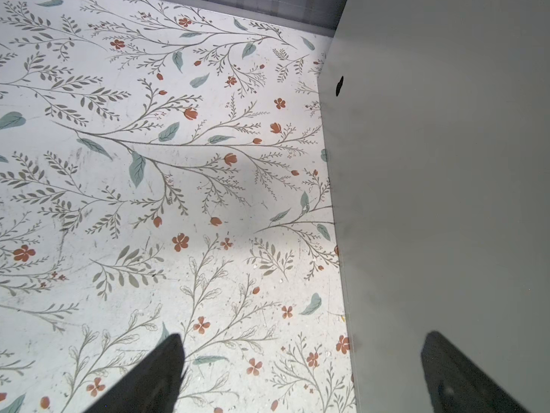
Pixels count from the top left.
Give the depth of point (333, 261) relative to the camera.
1. 17 cm
2. 29 cm
2
Give the depth of point (237, 275) relative to the camera.
1. 7 cm
2. 14 cm
3. 52 cm
4. 27 cm
4
Give the depth of point (59, 152) relative to the camera.
1. 29 cm
2. 14 cm
1
